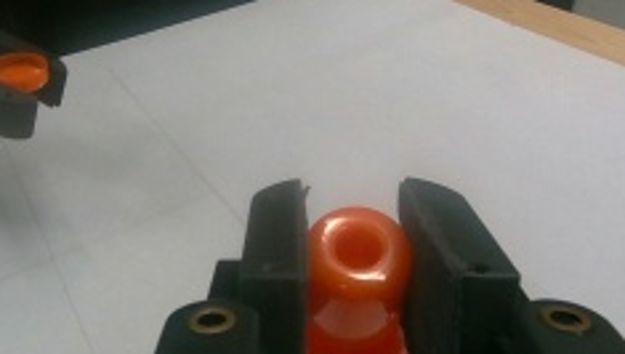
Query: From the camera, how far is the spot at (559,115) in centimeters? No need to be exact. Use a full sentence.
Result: In this image, the depth of the spot at (559,115) is roughly 36 centimeters.
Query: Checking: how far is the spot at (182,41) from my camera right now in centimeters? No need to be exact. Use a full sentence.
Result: Seen from the camera, the spot at (182,41) lies at a depth of 49 centimeters.
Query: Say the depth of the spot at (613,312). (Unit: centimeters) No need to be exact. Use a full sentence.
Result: Along the camera's viewing axis, the spot at (613,312) is 24 centimeters out.
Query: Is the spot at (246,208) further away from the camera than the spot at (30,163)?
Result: No
